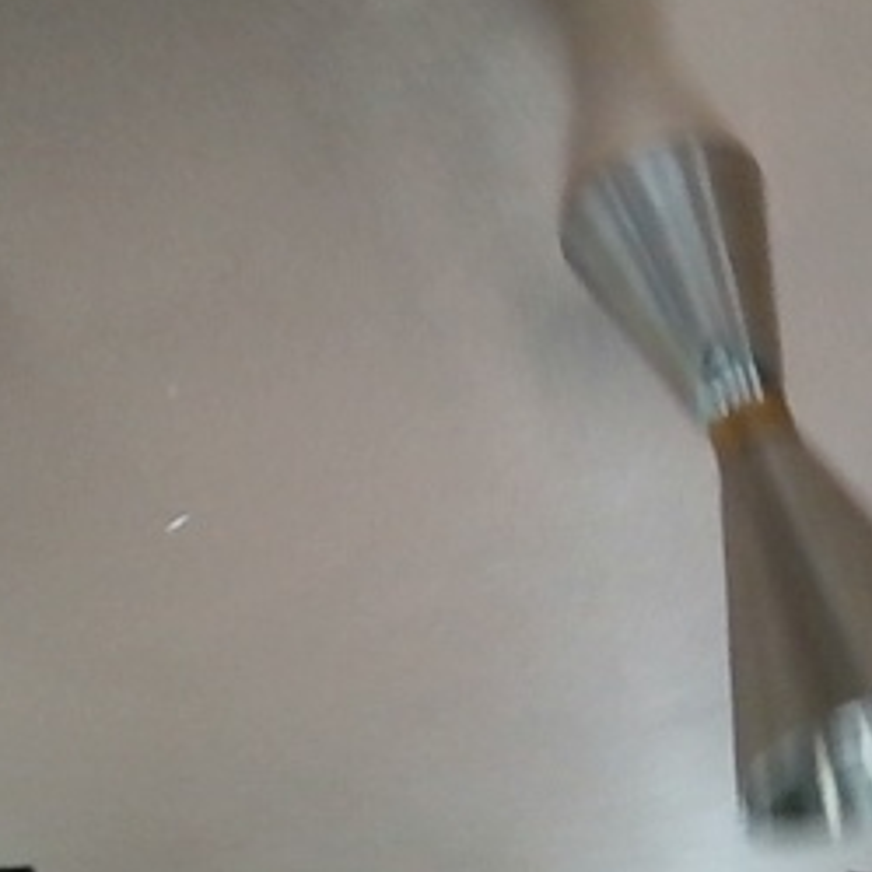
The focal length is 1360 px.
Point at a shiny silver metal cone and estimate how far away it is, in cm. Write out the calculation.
Position in the image: (667, 225)
Edges: (635, 155), (748, 400)
Apparent size = √((748 - 635)² + (400 - 155)²) = 270 px
Actual size ≈ 4.9 cm
Depth = focal length × actual size / apparent size = 1360 × 4.9 / 270 = 24.7 cm
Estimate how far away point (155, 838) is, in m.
0.45
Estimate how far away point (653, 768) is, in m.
0.52
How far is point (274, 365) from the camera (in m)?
0.27
